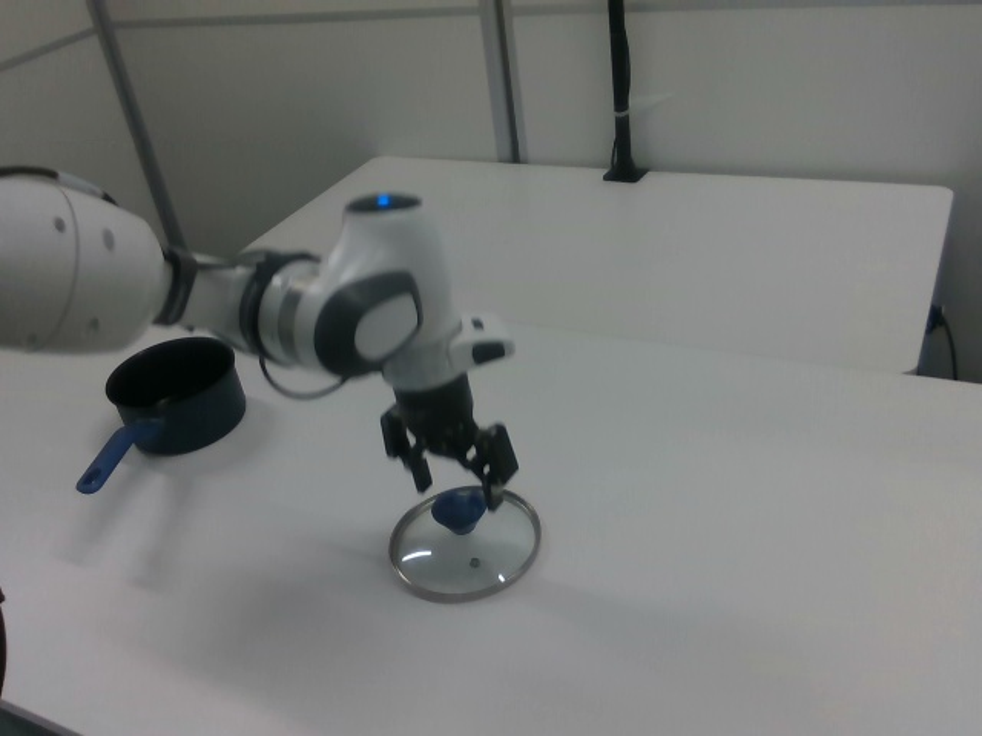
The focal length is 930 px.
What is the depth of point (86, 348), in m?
0.598
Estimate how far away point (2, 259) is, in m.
0.529
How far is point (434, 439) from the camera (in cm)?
94.4
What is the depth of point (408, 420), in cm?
90.8
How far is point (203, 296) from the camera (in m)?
0.780
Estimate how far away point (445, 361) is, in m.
0.864
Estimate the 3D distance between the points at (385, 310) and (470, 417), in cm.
18.8
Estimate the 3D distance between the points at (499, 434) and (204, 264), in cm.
31.9
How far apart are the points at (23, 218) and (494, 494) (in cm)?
53.8
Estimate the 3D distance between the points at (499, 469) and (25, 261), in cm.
49.6
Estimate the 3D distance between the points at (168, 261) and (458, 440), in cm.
33.0
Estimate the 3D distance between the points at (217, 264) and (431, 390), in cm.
22.8
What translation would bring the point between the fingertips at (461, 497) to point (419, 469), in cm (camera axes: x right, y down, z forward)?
-4.5, -2.9, 0.5
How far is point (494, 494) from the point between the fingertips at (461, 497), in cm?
5.8
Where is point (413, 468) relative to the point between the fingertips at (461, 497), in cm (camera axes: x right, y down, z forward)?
-5.1, -3.1, 0.0
